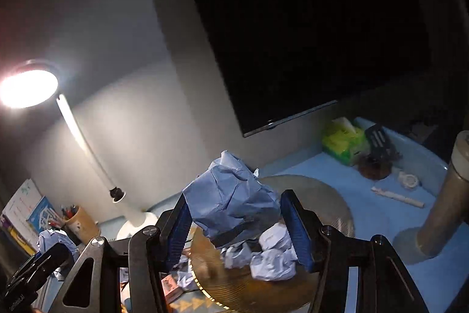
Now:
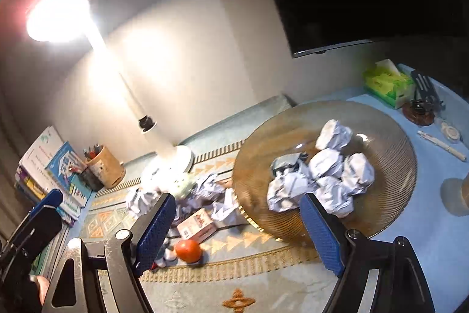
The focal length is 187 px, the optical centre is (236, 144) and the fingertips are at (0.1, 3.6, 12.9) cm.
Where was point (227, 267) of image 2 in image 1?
out of view
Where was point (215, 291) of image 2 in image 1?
out of view
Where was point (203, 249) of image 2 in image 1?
[173, 308]
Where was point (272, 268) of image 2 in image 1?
out of view
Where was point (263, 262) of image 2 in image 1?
out of view
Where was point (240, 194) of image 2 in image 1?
[198, 267]
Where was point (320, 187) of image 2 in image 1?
[263, 259]
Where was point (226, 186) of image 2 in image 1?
[188, 256]
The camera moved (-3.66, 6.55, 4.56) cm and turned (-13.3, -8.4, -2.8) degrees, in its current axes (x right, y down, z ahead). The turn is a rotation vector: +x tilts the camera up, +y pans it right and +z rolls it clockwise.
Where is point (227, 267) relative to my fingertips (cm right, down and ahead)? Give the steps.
In image 1: out of view, so can't triangulate
Depth by eye ≈ 22.5 cm
Right of the camera ≈ -1.3 cm
Down from the camera ≈ 17.5 cm
From the fingertips = (right, down, depth) − fingertips = (-1.3, 17.5, 22.5) − (0.1, 3.6, 12.9) = (-1.4, 13.9, 9.6) cm
Would the fingertips close on that exact spot? no
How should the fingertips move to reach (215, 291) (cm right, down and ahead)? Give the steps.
In image 1: out of view, so can't triangulate
Depth by eye ≈ 19.9 cm
Right of the camera ≈ -2.9 cm
Down from the camera ≈ 20.3 cm
From the fingertips = (right, down, depth) − fingertips = (-2.9, 20.3, 19.9) − (0.1, 3.6, 12.9) = (-3.0, 16.7, 7.0) cm
Would the fingertips close on that exact spot? no
